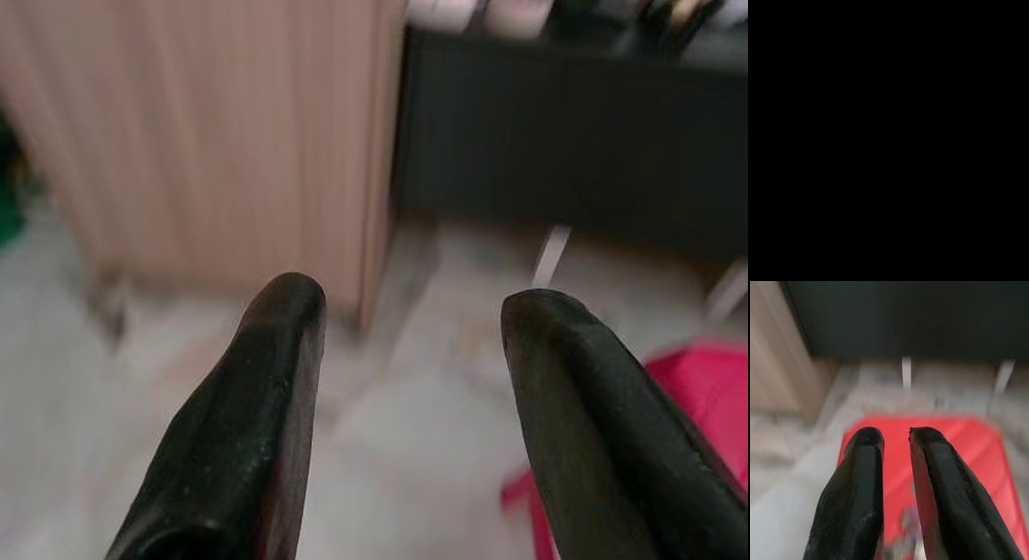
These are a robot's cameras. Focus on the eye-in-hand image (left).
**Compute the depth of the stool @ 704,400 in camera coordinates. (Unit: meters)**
About 0.421 meters.

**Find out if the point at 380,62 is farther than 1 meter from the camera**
No.

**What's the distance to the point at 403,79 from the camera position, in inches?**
About 30.9 inches.

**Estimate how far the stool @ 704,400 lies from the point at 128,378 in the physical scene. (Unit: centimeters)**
About 86.8 centimeters.

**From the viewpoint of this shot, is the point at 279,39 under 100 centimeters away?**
Yes.

